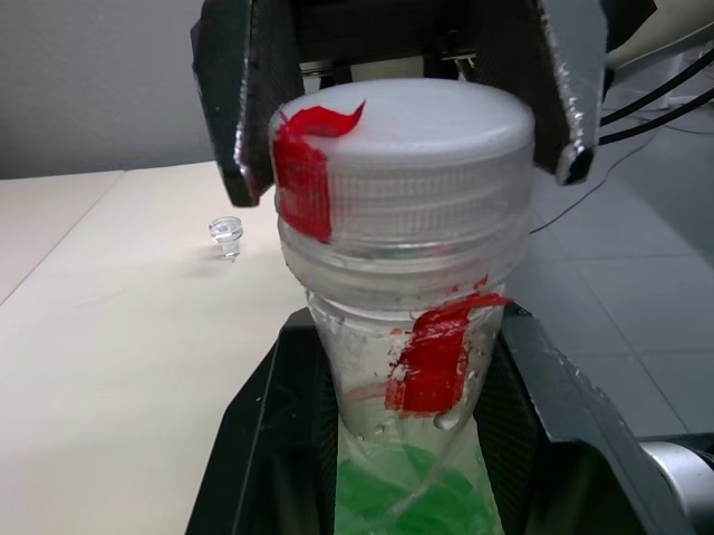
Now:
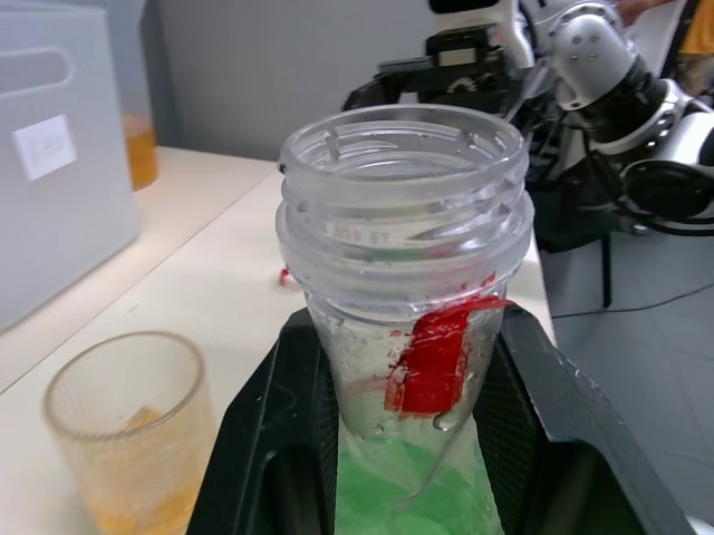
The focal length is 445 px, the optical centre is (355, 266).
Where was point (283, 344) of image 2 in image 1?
on the gripper
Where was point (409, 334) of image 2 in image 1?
moved
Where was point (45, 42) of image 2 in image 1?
out of view
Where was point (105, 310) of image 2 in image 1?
out of view
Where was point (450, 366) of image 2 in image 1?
on the gripper
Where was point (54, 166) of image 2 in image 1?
out of view
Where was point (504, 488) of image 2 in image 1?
on the gripper
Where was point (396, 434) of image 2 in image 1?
moved
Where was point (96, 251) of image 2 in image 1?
out of view
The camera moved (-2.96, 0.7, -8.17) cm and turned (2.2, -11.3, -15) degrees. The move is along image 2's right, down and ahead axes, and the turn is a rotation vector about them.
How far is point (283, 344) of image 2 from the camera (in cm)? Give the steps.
Match in image 1: it moves with the camera, so can't triangulate
Depth by eye ≈ 7.3 cm
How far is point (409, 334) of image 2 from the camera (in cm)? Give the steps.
Match in image 1: it moved, so can't triangulate
Depth by eye ≈ 6.4 cm
